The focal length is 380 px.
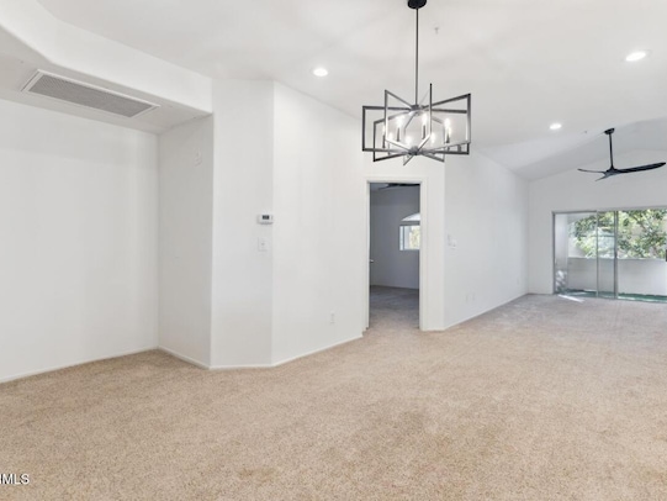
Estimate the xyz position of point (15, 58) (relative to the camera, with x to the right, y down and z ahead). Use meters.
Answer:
(-2.17, -1.31, 2.61)

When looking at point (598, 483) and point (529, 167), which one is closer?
point (598, 483)

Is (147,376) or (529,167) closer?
(147,376)

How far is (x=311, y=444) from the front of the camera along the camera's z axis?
7.34ft

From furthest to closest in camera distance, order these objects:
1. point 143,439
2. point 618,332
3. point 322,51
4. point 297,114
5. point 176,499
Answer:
point 618,332 → point 297,114 → point 322,51 → point 143,439 → point 176,499

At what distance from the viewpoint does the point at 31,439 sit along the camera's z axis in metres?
2.32

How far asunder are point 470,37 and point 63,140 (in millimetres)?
3728

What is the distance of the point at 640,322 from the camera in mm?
5645

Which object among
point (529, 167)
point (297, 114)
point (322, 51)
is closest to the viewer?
point (322, 51)

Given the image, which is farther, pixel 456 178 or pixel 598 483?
pixel 456 178

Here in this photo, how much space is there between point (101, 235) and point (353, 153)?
2.87m

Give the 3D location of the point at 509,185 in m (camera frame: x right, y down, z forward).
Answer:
(3.69, -1.36, 7.82)

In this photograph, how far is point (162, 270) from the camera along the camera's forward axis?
167 inches

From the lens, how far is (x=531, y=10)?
8.10ft

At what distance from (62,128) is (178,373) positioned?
8.39 feet

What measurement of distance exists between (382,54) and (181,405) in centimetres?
314

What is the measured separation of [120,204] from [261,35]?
7.77 ft

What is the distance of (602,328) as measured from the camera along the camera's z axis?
5243mm

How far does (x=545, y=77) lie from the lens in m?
3.47

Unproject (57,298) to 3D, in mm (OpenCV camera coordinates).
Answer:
(-2615, 450, 3620)

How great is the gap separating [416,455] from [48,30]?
142 inches

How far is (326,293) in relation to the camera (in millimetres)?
4205

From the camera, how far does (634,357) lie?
393 cm
